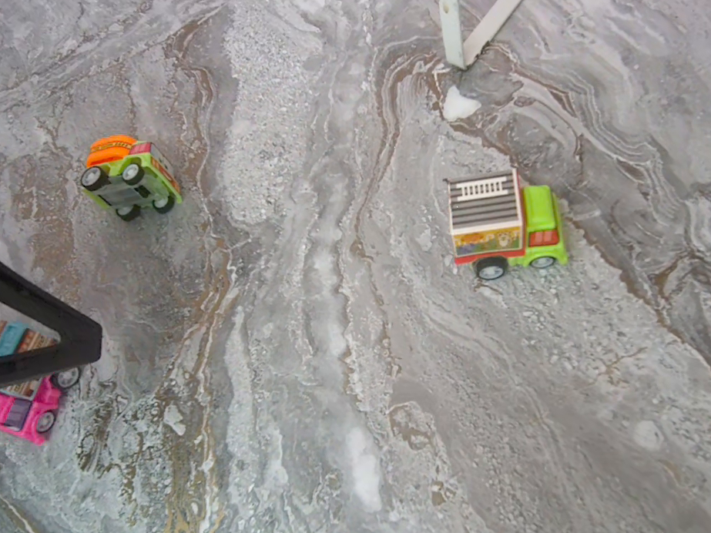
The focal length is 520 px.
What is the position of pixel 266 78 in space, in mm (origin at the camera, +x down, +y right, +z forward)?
(-103, -52, 332)

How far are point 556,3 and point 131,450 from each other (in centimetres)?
30.9

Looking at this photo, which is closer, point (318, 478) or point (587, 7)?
point (318, 478)

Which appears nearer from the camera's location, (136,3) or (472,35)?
(472,35)

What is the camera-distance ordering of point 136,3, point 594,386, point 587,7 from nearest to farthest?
point 594,386
point 587,7
point 136,3

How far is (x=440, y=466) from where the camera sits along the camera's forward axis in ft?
0.68

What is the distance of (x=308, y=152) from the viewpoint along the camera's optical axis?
0.30m

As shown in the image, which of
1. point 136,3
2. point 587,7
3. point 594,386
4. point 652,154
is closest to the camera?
point 594,386

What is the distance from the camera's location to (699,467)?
0.584ft

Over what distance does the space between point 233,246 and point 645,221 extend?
203 millimetres

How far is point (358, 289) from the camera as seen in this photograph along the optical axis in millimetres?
252

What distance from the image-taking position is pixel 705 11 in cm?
26.3

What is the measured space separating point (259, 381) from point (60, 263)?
0.15 meters

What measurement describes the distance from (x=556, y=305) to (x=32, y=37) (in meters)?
0.41

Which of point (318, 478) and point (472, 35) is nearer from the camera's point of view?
point (318, 478)

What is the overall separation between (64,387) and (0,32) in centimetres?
28.8

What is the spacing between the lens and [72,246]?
31.6 centimetres

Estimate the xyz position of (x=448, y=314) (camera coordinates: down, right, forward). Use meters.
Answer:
(0.021, 0.044, 0.233)

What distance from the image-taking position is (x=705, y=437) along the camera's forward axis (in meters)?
0.18

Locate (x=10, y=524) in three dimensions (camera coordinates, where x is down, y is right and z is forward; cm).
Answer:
(11.6, -16.4, 25.1)

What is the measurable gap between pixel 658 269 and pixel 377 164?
14.4 centimetres

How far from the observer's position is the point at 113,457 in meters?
0.25

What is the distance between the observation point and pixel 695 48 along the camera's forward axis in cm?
25.6
